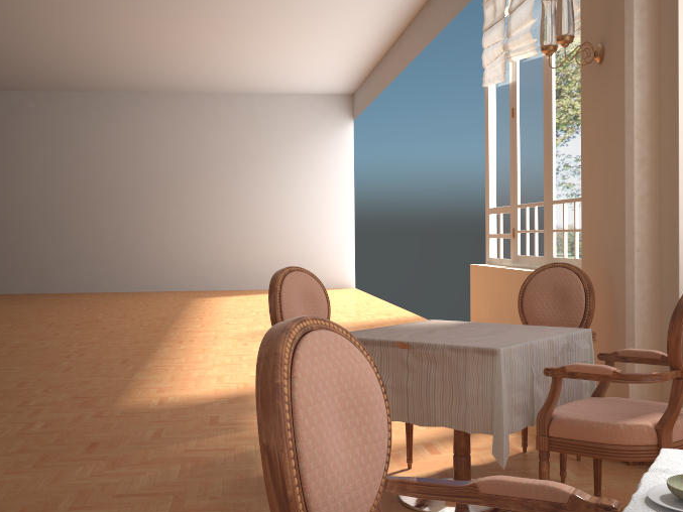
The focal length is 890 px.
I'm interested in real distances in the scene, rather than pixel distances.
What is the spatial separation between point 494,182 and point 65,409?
4.23 meters

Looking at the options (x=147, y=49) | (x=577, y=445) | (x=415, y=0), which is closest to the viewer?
(x=577, y=445)

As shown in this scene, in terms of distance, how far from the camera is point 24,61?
48.5 feet

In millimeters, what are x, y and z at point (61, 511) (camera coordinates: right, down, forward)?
(-1100, 1003, 3520)

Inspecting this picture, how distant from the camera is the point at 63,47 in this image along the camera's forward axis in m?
13.7

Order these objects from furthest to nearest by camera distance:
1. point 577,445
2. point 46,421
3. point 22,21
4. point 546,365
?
point 22,21
point 46,421
point 546,365
point 577,445

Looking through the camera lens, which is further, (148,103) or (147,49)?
(148,103)

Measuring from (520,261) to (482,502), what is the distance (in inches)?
227

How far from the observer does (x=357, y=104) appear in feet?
58.3

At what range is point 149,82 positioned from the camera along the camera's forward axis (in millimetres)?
16783

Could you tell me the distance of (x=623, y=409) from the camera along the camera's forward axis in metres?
3.22

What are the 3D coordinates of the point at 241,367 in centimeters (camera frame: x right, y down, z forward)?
(-82, 92, 737)

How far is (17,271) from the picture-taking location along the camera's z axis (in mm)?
17724

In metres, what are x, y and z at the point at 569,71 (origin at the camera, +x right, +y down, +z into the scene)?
(1.57, -1.28, 6.16)

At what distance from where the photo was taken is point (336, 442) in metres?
1.48

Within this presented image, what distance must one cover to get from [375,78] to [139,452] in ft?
38.5

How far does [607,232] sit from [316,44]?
393 inches

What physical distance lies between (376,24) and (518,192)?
5.81m

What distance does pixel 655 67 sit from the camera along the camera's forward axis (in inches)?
161

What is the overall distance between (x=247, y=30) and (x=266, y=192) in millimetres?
5872

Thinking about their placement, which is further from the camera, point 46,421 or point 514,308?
point 514,308

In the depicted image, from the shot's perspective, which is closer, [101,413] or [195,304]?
[101,413]

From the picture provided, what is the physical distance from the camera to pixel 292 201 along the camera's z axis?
18.3 meters
